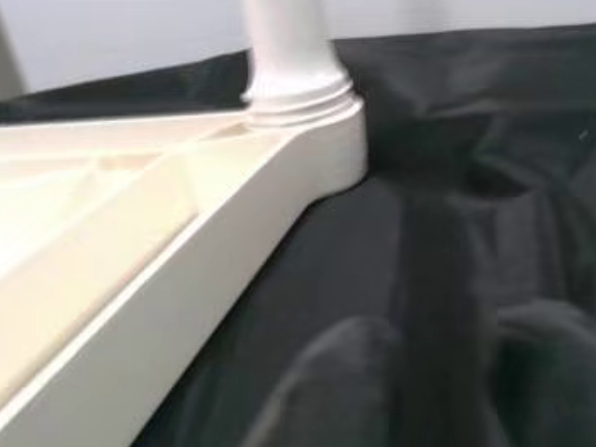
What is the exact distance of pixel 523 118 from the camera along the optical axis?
1.076 feet

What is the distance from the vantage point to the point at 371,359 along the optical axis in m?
0.088

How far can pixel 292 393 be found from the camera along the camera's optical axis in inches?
3.26

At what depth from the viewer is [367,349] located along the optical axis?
96 mm

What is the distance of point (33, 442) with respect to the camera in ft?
0.363

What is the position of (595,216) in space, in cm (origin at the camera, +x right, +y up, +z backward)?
(10.4, 0.3, -23.1)

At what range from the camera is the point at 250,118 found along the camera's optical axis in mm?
283

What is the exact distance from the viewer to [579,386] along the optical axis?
68mm

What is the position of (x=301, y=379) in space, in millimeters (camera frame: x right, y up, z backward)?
(1, -21, -90)

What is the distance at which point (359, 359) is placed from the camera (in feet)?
0.294

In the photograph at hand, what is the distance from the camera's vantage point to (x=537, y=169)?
0.273 meters
